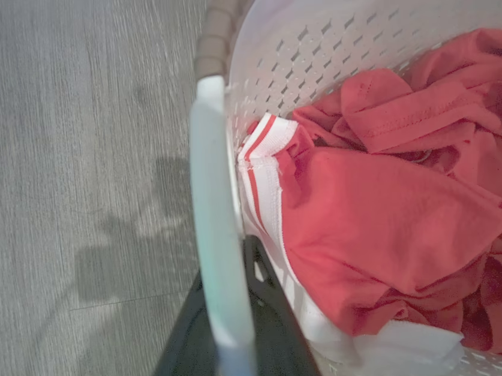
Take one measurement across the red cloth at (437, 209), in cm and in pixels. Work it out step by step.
True size: about 18.0 cm
Edges: (423, 323), (460, 36)
Apparent size = sqrt((460 - 423)^2 + (323 - 36)^2) = 289 px
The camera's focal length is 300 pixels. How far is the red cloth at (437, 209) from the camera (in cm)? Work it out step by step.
Distance from the camera = focal length * true size / apparent size = 300 * 18.0 / 289 = 18.7 cm
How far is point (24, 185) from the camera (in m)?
0.243
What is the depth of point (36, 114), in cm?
24.7
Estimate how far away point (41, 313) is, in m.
0.240
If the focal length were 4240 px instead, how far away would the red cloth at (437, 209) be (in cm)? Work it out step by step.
Distance from the camera = focal length * true size / apparent size = 4240 * 18.0 / 289 = 264.1 cm
